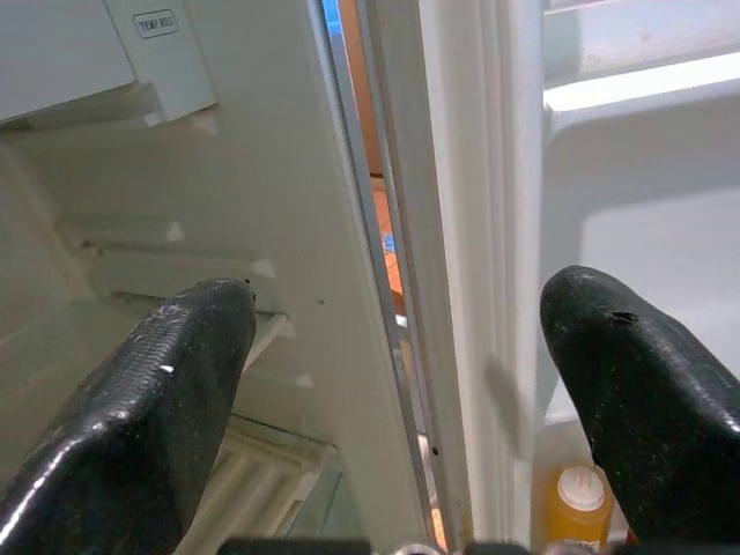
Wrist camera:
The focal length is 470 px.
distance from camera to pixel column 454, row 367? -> 34.2 cm
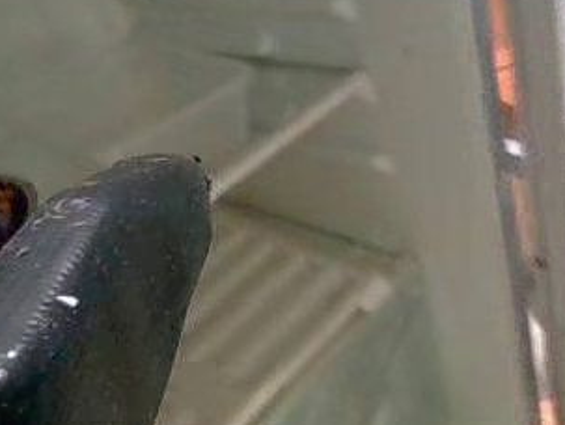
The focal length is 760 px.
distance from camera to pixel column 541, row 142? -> 44.1 cm
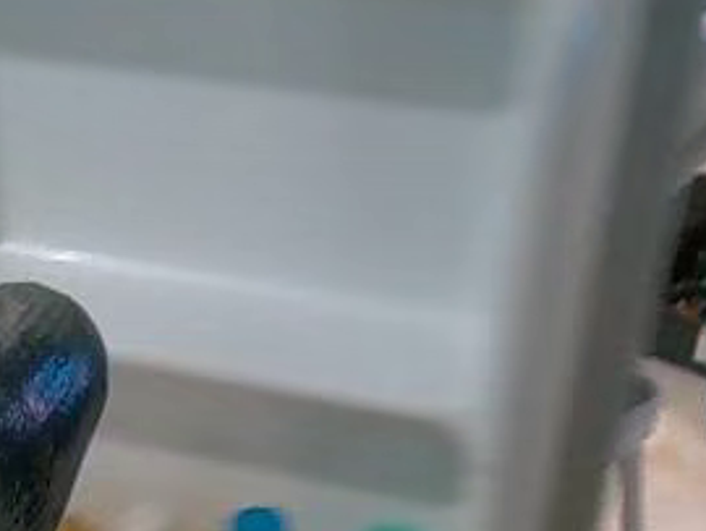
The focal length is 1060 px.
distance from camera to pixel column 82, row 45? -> 47.2 cm
